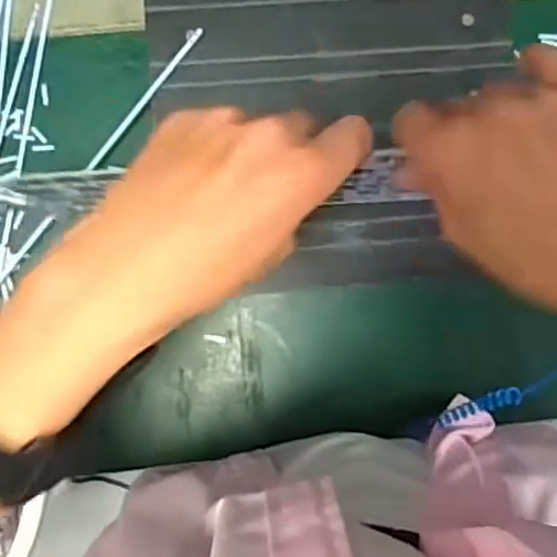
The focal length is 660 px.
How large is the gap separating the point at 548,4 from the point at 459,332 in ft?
0.791

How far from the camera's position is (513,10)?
443 mm

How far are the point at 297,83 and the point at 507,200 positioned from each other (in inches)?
10.02

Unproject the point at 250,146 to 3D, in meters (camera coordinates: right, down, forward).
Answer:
(-0.008, -0.045, 0.220)

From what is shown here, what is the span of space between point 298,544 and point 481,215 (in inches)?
5.15

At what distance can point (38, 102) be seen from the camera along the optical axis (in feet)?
1.512

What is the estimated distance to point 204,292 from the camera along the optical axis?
0.719ft

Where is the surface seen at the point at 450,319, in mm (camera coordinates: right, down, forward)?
(116, 26, 434)

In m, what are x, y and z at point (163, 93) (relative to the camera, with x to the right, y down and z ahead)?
(-0.075, -0.125, 0.441)

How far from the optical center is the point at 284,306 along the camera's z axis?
458mm

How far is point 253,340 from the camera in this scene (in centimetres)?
45.9

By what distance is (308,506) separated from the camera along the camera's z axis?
0.253 metres

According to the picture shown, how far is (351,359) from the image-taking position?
45.6 cm

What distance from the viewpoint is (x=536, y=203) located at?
8.52 inches

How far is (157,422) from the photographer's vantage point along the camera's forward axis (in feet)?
1.484

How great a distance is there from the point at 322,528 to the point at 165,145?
145mm

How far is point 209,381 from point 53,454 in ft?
0.730

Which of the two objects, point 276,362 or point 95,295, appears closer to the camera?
point 95,295

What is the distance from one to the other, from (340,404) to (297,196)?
0.261 meters
